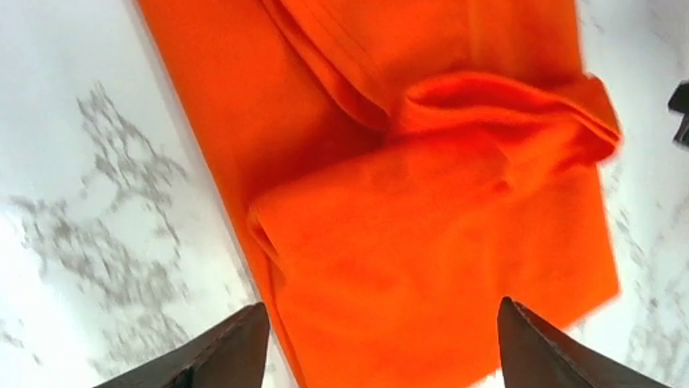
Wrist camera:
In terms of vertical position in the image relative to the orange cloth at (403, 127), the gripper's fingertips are further down.
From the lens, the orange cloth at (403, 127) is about 22 centimeters away.
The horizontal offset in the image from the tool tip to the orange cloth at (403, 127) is 1 centimeter right.
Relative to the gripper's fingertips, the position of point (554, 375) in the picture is lower.
